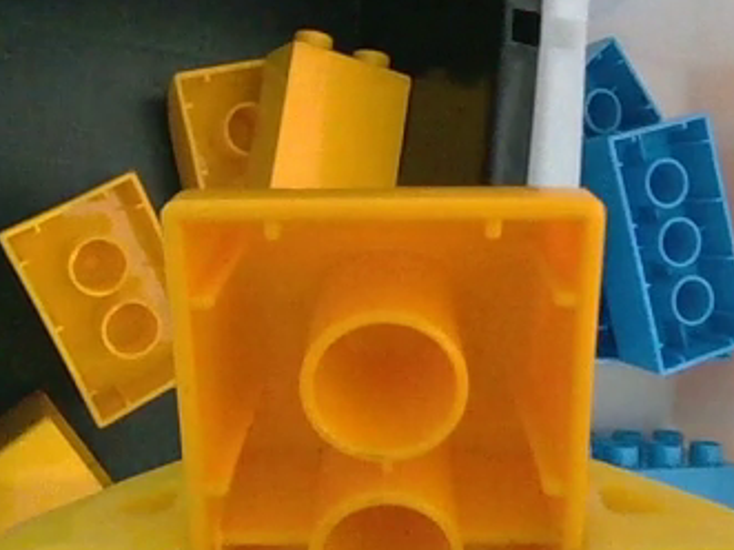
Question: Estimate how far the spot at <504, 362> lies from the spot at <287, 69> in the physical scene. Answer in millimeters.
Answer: 131 mm

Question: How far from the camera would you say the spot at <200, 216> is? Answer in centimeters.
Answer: 6 cm

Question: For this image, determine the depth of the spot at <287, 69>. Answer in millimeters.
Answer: 192 mm

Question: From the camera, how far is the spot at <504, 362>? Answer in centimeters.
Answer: 8 cm

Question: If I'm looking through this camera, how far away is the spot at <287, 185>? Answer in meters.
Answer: 0.19 m

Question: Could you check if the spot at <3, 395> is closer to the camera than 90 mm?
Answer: no

